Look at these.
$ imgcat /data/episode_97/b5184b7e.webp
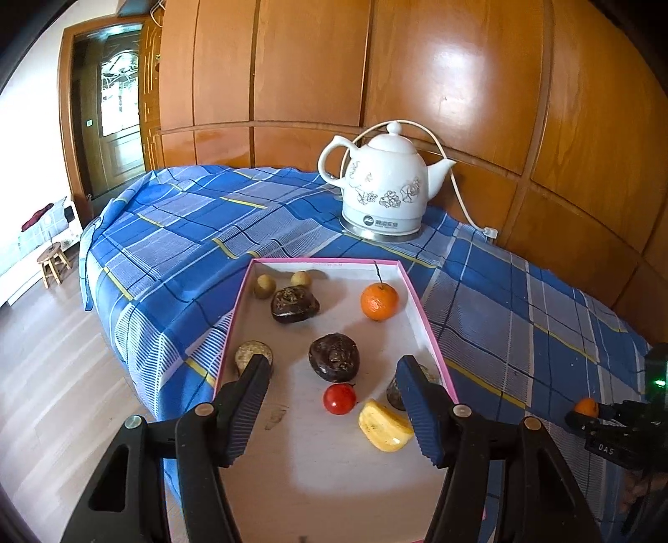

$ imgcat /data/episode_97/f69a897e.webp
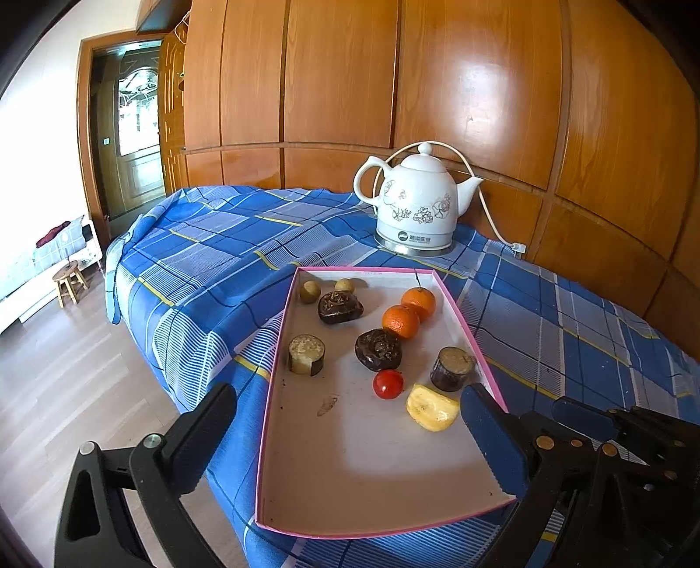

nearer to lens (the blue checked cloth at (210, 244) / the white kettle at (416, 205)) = The white kettle
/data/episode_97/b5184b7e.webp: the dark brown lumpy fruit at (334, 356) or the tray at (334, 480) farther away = The dark brown lumpy fruit
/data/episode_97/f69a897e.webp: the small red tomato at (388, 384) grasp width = 0.026 meters
